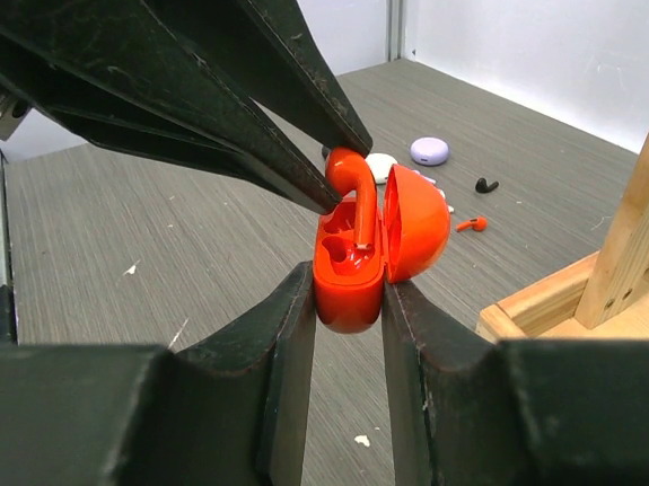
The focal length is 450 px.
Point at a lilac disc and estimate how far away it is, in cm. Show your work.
Pixel: (430, 152)
Opposite edges: (411, 151), (448, 151)
Apparent size = 448 - 411 = 37 px
Physical size ~ 4.7 cm
Distance = focal length * physical size / apparent size = 450 * 4.7 / 37 = 57.2 cm
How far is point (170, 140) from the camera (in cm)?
12.9
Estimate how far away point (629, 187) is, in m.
0.285
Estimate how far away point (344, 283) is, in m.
0.120
